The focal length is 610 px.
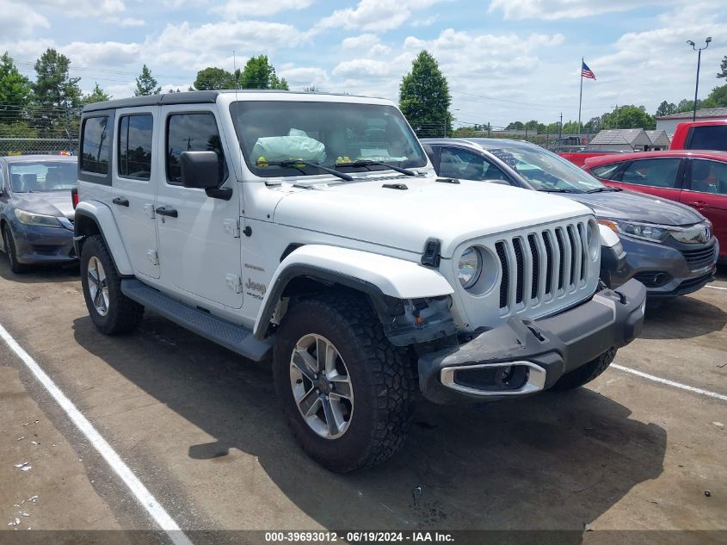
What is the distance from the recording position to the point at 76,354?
17.3 ft

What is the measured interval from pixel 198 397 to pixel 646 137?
61.4 m

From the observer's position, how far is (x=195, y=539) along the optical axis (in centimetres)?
284

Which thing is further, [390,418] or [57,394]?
[57,394]

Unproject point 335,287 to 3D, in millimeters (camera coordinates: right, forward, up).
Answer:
(-153, 3361, -86)

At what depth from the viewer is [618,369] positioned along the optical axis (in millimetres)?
4859

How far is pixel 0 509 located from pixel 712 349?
543 centimetres

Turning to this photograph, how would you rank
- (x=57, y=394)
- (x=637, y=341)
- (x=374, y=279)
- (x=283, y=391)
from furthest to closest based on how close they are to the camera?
(x=637, y=341), (x=57, y=394), (x=283, y=391), (x=374, y=279)

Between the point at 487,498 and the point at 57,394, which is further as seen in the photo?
the point at 57,394

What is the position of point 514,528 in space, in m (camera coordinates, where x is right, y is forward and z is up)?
(0.72, 2.89, -1.22)

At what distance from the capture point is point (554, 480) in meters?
3.30

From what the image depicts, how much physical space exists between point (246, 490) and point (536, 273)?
1.94m

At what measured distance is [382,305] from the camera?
111 inches

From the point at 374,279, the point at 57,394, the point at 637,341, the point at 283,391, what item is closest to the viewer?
the point at 374,279

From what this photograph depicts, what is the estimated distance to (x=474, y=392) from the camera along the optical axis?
2.76 m

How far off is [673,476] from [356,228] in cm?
221

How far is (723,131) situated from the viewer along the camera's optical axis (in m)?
9.05

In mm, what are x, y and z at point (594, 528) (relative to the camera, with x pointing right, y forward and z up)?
(1104, 2904, -1224)

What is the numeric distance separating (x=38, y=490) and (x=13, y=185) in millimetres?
7028

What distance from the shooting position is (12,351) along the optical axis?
5379 mm

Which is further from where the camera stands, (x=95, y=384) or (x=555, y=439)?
(x=95, y=384)

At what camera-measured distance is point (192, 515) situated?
3.02 metres

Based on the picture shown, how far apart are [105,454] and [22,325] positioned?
326cm
